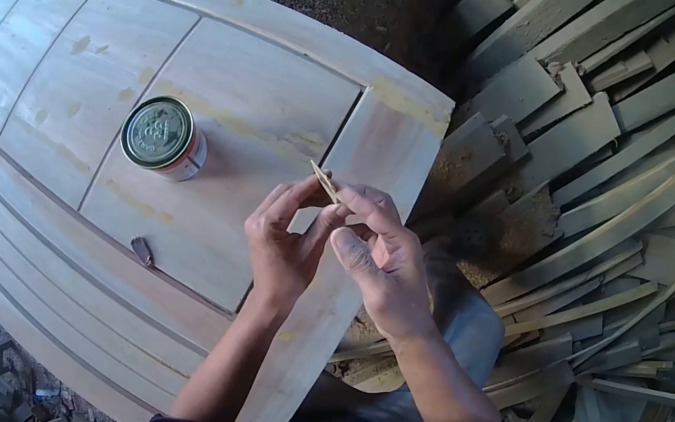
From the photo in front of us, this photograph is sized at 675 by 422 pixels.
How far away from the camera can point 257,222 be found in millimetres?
306

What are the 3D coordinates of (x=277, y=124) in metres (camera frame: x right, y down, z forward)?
(-0.099, -0.147, 0.527)

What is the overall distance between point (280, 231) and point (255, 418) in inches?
15.89

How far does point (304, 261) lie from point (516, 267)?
99.3cm

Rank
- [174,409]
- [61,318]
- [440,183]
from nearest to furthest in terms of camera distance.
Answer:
[174,409]
[61,318]
[440,183]

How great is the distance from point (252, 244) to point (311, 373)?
0.312 metres

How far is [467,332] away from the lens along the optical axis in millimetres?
613

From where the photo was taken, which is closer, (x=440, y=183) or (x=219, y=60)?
(x=219, y=60)

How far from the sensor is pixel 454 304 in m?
0.725

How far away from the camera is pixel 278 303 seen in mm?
324

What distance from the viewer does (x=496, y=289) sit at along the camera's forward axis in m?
1.096

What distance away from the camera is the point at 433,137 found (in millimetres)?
577

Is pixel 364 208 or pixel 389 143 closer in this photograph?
pixel 364 208

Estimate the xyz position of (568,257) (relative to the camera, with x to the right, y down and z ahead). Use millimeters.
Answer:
(865, 156, 967)

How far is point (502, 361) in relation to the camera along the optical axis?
116.9 cm

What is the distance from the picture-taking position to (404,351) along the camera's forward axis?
28.6 centimetres

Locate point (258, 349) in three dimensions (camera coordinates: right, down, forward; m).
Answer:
(-0.089, 0.160, 0.341)

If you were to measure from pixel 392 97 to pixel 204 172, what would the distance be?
35.8cm

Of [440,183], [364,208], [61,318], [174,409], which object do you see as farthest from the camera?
[440,183]

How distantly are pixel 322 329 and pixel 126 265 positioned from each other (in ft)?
1.163

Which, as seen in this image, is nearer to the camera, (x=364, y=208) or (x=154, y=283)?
(x=364, y=208)

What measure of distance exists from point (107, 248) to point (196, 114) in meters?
0.280

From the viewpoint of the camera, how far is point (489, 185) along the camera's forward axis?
1.007m
